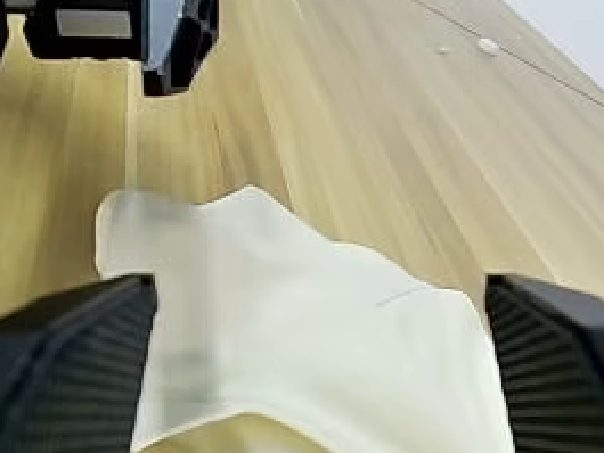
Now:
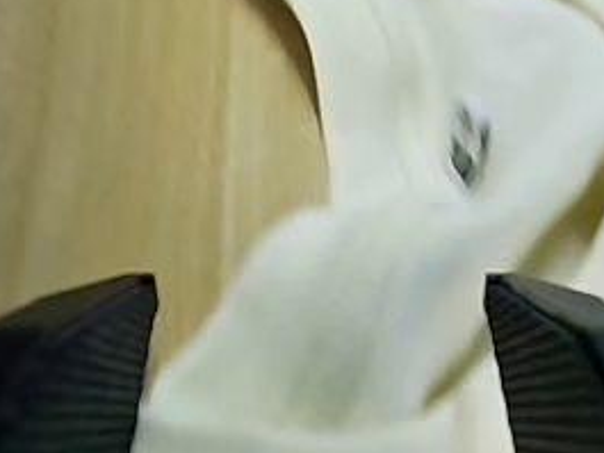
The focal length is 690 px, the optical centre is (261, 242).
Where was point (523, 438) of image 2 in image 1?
on the gripper
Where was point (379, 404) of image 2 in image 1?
out of view
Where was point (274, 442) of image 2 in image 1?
out of view
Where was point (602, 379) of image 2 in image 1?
on the gripper
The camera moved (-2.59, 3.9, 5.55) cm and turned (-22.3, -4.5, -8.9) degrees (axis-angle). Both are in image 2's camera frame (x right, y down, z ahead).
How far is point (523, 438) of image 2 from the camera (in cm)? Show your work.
In image 1: it moves with the camera, so can't triangulate
Depth ≈ 8.7 cm
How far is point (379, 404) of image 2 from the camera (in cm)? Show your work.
In image 1: out of view, so can't triangulate
Depth ≈ 10.7 cm
